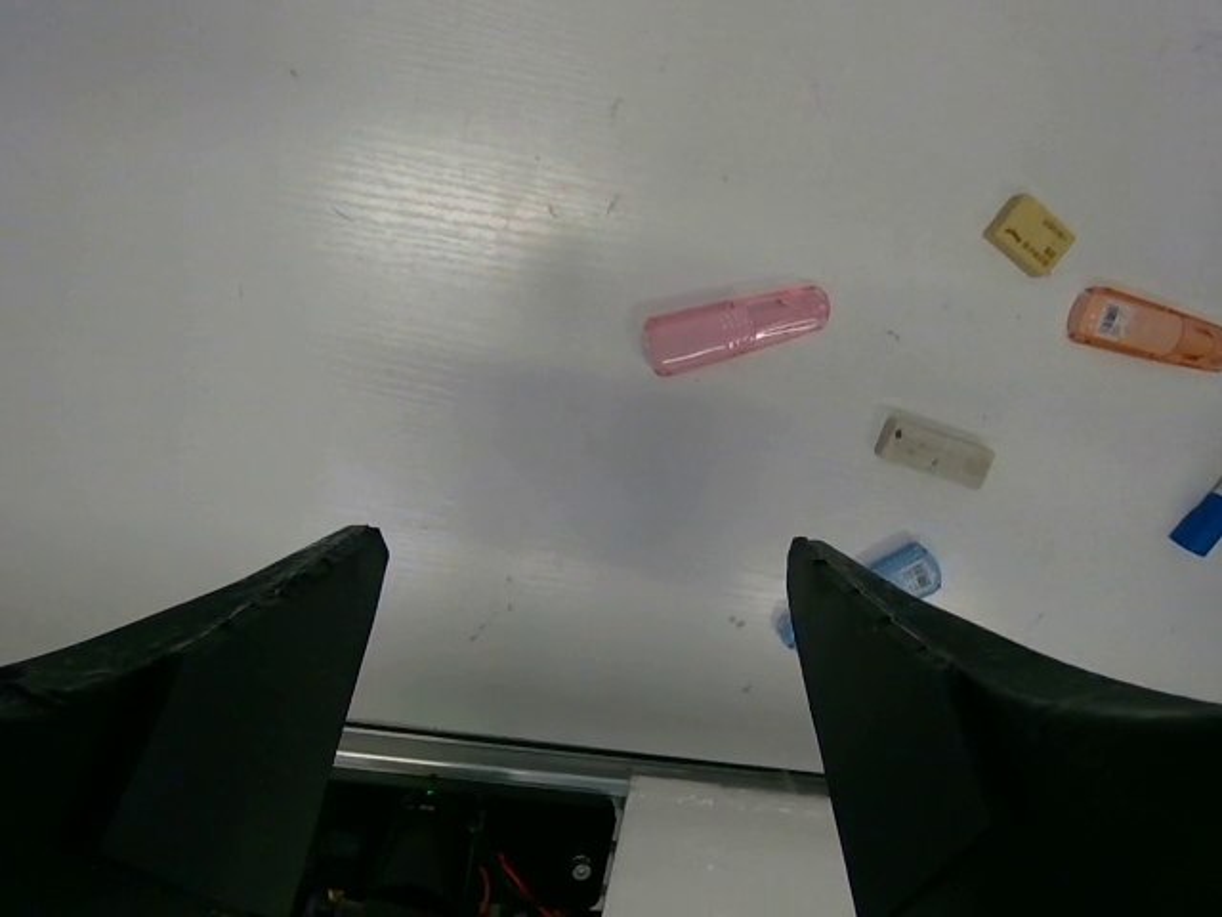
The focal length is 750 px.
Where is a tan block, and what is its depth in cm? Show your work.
Position in the image: (1030, 234)
Opposite edges: (1001, 210), (1059, 260)
Size in pixels = √((1059 − 1001)² + (260 − 210)²) = 77 px
Real size ≈ 3.5 cm
Depth = focal length × real size / size in pixels = 750 × 3.5 / 77 = 34.1 cm
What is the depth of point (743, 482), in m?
0.36
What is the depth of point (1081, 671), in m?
0.08
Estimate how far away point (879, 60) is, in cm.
31.9
